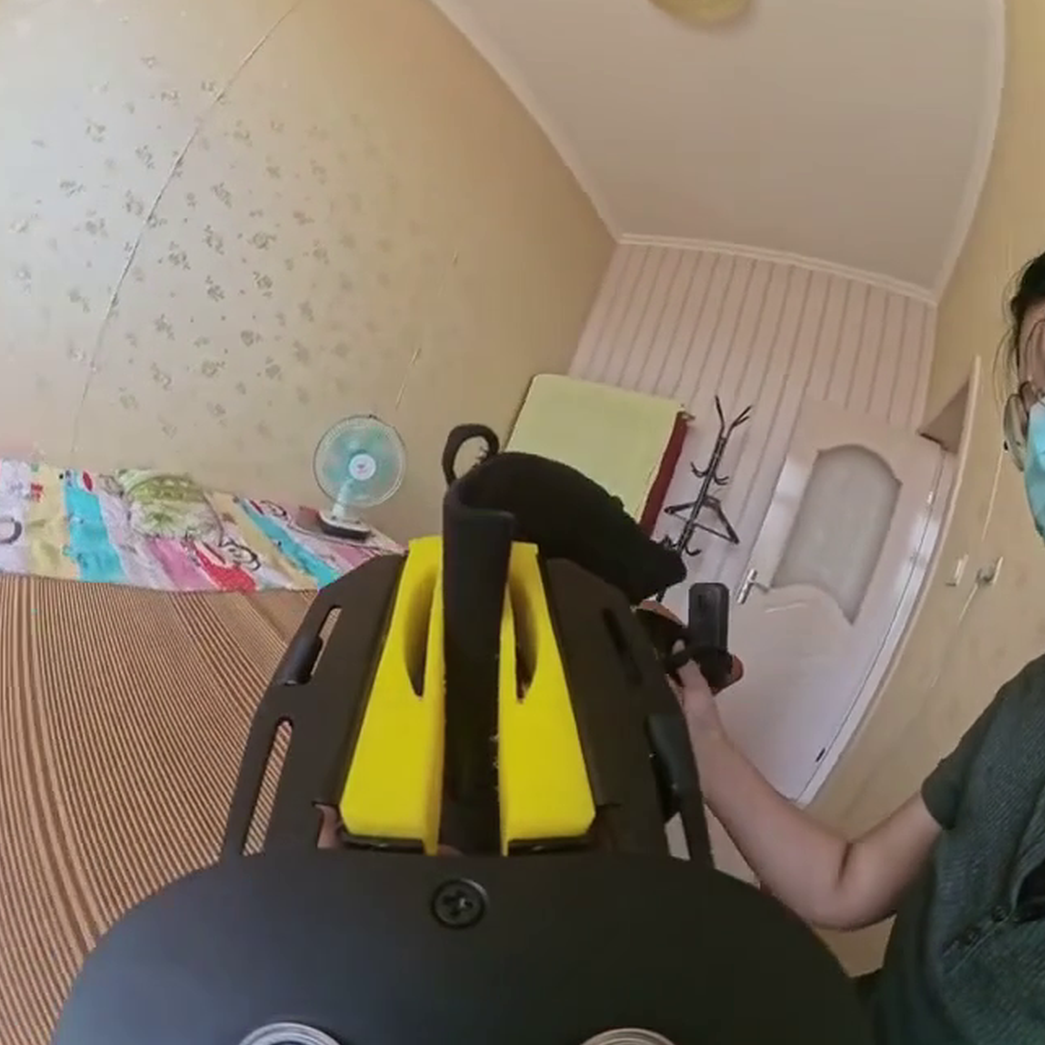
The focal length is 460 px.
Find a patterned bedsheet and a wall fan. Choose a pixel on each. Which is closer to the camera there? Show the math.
Patterned bedsheet: pixel (254, 544), depth: about 151.2 cm
Wall fan: pixel (362, 463), depth: about 204.0 cm
Depths: 151.2 < 204.0
Closer: patterned bedsheet
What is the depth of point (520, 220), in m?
2.510
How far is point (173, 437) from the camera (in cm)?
163.9
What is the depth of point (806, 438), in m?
2.522
